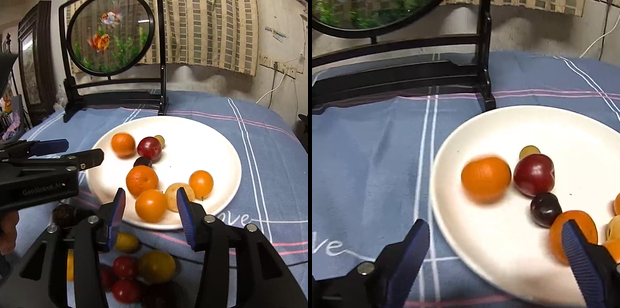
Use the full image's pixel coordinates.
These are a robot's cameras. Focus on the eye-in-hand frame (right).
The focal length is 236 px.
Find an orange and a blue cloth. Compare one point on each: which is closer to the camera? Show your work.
Orange: pixel (486, 179), depth ≈ 20.0 cm
Blue cloth: pixel (341, 186), depth ≈ 22.5 cm
Comparison: 20.0 < 22.5
Answer: orange
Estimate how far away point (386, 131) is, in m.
0.297
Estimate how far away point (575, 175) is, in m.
0.262
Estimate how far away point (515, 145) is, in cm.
28.6
